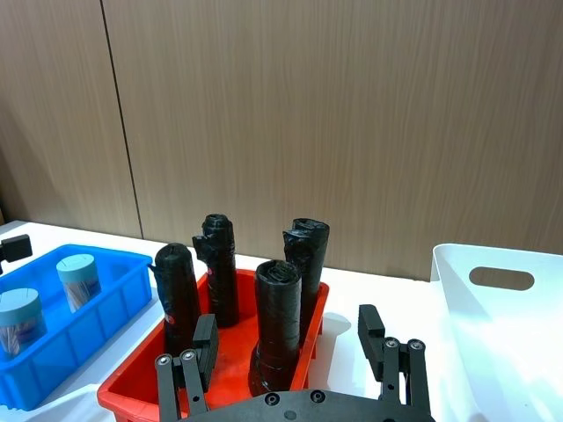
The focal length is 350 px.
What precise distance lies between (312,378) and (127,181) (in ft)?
1.761

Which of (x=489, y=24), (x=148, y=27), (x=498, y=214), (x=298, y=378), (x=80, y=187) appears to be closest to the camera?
(x=298, y=378)

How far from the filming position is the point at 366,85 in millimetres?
515

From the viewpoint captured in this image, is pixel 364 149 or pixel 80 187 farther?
pixel 80 187

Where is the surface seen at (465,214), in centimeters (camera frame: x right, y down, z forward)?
(28.8, 0.4, 53.3)

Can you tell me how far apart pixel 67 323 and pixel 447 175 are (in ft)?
1.792

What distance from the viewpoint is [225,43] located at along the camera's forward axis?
56.1 cm

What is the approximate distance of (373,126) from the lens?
53.2 cm

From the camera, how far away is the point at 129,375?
13.25 inches

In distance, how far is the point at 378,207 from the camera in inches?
22.64

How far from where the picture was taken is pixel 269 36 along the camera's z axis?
0.535m

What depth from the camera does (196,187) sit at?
67.1cm

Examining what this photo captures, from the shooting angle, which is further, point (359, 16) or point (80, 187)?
point (80, 187)

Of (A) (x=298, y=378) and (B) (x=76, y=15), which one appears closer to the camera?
(A) (x=298, y=378)

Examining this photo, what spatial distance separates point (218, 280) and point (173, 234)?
0.307 meters

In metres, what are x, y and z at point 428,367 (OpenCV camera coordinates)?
(0.179, 0.188, 0.414)

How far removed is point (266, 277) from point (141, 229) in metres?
0.522

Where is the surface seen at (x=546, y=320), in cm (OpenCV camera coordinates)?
(35.5, 14.5, 45.6)

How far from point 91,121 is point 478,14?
2.260 feet

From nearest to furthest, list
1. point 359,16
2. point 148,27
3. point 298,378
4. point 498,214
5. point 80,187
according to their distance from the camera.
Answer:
point 298,378, point 359,16, point 498,214, point 148,27, point 80,187

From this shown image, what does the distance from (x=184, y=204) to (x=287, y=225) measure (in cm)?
21.6

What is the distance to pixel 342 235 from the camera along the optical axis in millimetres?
614

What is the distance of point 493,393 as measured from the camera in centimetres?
39.0
